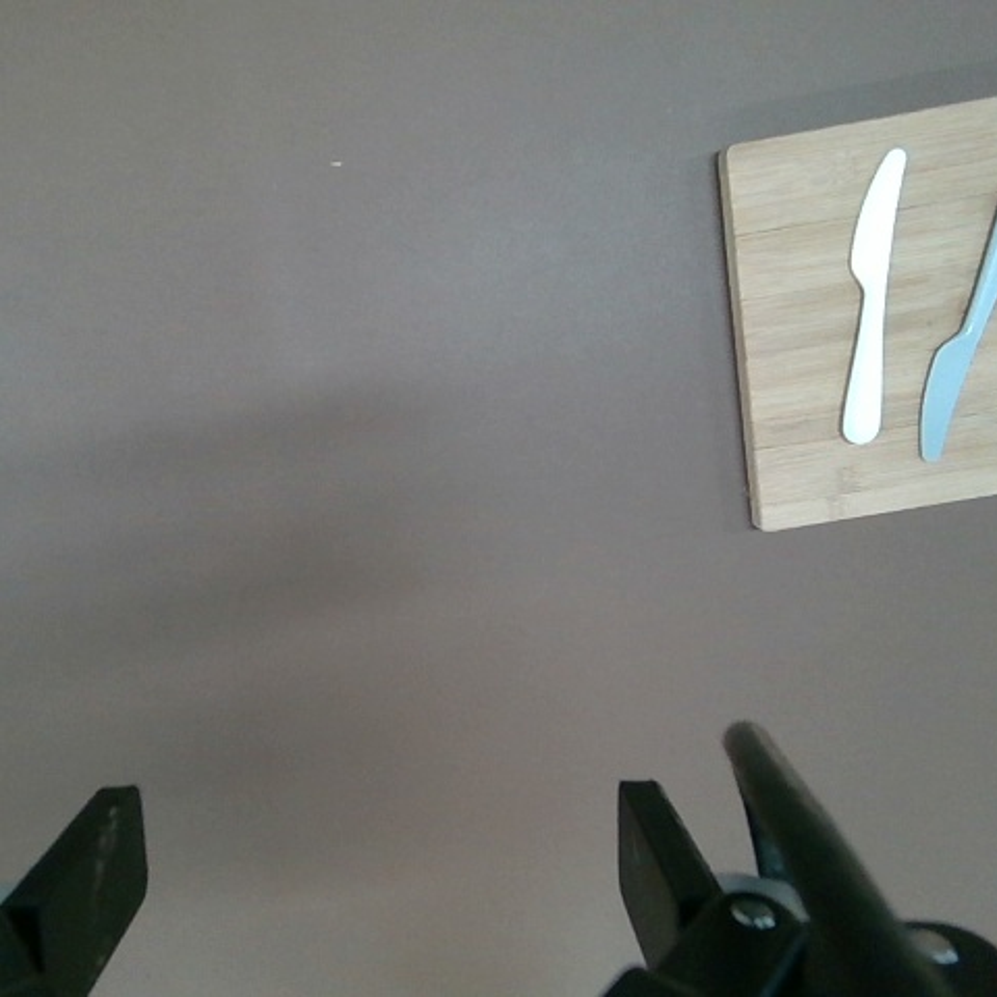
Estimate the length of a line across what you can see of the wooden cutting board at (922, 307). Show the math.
Real size ≈ 23.6 cm
Edges: (904, 114), (941, 500)
Size in pixels = √((941 - 904)² + (500 - 114)²) = 388 px
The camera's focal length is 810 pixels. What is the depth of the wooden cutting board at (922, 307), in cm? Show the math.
Depth = focal length × real size / size in pixels = 810 × 23.6 / 388 = 49.3 cm
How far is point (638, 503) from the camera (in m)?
0.525
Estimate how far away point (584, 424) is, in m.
0.515
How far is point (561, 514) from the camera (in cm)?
52.7
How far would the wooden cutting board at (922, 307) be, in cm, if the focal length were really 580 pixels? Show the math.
Depth = focal length × real size / size in pixels = 580 × 23.6 / 388 = 35.3 cm
